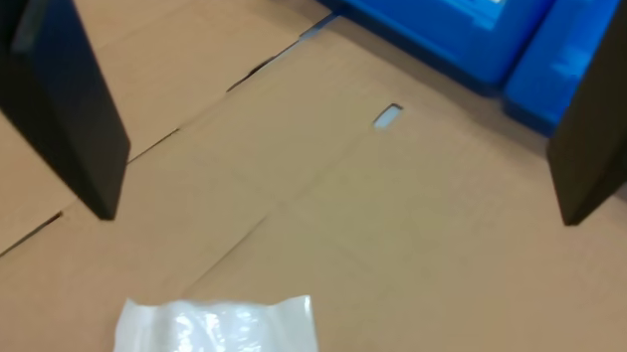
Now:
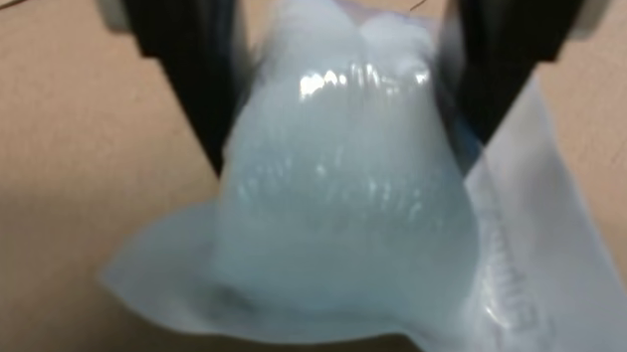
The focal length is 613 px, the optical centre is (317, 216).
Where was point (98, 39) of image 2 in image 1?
[72, 265]
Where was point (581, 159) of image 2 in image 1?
[329, 334]
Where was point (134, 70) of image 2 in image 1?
[93, 287]
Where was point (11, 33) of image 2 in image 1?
[23, 264]
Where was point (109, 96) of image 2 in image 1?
[80, 308]
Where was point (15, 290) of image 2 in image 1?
out of view
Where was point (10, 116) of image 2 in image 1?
[28, 326]
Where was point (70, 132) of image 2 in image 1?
[60, 334]
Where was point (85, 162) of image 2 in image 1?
out of view
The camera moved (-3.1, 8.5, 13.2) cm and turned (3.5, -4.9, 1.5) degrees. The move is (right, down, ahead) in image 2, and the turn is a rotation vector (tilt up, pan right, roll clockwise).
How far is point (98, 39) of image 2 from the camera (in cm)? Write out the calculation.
Match in image 1: (72, 265)
Lens distortion: small
Corrected for the turn = (72, 265) rotated by (-3.5, 4.9, -1.5) degrees = (131, 307)
Disparity in y = 307 − 39 = 268 px
Pixels from centre = 307 − 216 = 91 px
Depth = (focal length × move down − pixels from centre × move ahead) ÷ disparity = (613 × 8.5 − 91 × 13.2) ÷ 268 = (5210.5 − 1201.2) ÷ 268 = 4009.3 ÷ 268 = 15.0 cm
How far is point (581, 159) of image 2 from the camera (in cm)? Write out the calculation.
Match in image 1: (329, 334)
Lens distortion: small
Corrected for the turn = (329, 334) rotated by (-3.5, 4.9, -1.5) degrees = (386, 373)
Disparity in y = 373 − 159 = 214 px
Pixels from centre = 373 − 216 = 157 px
Depth = (focal length × move down − pixels from centre × move ahead) ÷ disparity = (613 × 8.5 − 157 × 13.2) ÷ 214 = (5210.5 − 2072.4) ÷ 214 = 3138.1 ÷ 214 = 14.7 cm
